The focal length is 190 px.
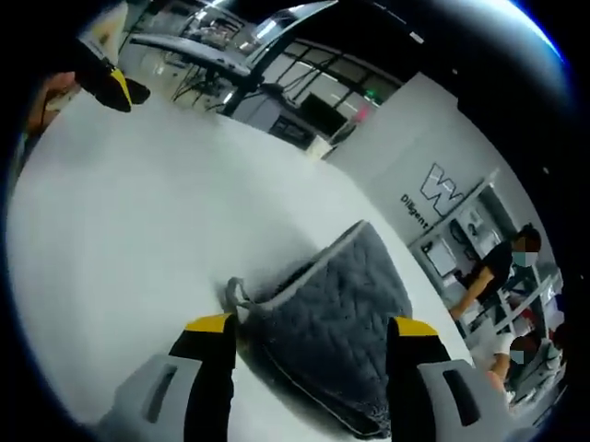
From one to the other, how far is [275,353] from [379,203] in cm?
264.8

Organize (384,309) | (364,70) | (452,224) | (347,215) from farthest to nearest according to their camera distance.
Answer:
(364,70)
(452,224)
(347,215)
(384,309)

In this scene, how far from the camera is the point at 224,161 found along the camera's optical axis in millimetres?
272

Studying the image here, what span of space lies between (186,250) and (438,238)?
95.13 inches

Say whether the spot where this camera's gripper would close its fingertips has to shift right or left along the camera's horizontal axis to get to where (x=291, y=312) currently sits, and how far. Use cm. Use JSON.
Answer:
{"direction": "left", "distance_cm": 2.1}

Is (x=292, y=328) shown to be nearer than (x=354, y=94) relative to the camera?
Yes

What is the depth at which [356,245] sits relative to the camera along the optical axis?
19.7cm

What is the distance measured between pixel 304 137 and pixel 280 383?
8.125 ft

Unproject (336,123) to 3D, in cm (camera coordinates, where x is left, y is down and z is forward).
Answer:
(-45.4, -157.0, 256.9)

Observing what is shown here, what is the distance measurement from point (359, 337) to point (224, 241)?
14.9 centimetres

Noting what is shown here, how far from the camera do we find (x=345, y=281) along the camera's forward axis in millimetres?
168

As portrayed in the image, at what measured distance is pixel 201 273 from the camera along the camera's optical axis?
0.14m

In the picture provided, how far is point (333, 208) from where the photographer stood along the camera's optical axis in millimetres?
466

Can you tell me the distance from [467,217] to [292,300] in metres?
2.24

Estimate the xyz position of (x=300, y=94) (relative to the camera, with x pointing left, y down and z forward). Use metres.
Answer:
(0.093, -2.825, 3.363)

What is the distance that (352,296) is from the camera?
0.536ft

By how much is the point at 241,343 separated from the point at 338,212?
0.40 metres

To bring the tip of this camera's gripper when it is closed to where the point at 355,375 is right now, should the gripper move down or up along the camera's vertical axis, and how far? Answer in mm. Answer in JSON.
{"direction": "down", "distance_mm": 49}

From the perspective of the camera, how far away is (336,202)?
0.53 meters

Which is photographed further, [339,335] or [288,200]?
[288,200]

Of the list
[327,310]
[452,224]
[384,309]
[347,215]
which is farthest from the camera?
[452,224]

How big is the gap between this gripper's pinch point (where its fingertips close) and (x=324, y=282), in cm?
3.3

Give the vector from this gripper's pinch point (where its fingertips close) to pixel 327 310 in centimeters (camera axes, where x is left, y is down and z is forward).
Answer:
(-0.6, 0.8, 1.5)

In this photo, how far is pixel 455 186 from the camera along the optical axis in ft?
6.41

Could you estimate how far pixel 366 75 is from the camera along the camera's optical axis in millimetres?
2652

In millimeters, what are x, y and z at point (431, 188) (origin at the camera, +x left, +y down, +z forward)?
(-1666, -542, 2140)
